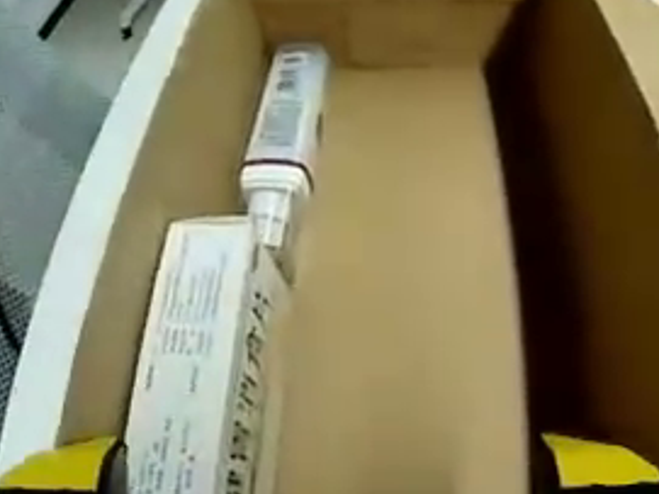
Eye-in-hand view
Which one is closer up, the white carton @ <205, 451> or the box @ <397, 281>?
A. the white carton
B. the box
A.
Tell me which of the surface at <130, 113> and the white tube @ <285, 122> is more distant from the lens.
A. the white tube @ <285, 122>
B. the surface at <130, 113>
B.
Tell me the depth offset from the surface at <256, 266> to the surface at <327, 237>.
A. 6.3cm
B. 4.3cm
A.
